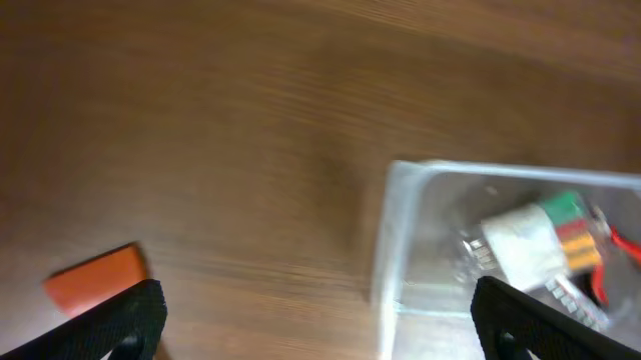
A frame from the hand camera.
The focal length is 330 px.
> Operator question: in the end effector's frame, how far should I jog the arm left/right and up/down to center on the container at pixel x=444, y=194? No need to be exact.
right by 5 inches; down by 3 inches
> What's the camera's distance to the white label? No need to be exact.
11 inches
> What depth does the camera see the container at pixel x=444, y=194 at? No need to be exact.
13 inches
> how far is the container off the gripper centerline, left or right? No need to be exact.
right by 5 inches
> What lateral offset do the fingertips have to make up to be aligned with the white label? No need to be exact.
right by 7 inches
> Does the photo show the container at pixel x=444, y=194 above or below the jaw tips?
above
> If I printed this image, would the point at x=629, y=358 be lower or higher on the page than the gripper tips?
lower
